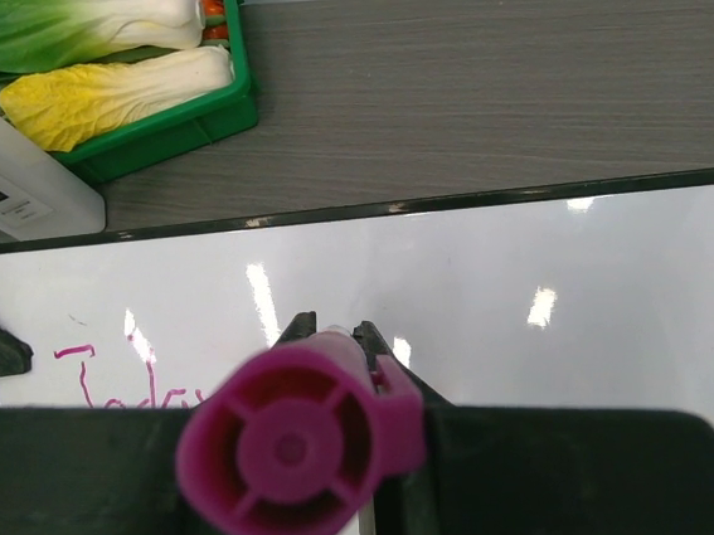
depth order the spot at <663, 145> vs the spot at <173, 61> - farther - The spot at <173, 61>
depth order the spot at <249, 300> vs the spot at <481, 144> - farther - The spot at <481, 144>
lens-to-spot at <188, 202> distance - 18.7 inches
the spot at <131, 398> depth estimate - 9.5 inches
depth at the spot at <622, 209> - 7.0 inches
